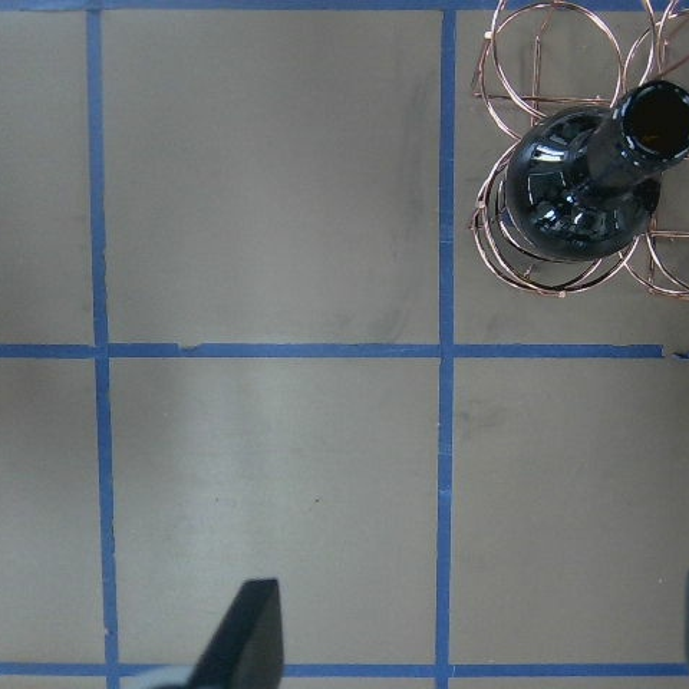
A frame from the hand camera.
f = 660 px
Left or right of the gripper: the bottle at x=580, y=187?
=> It's right for the bottle at x=580, y=187.
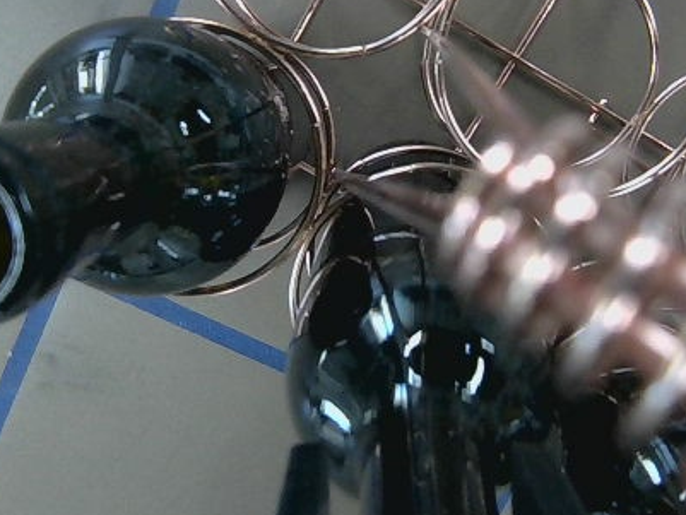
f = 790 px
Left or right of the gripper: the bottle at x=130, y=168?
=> It's left for the bottle at x=130, y=168.
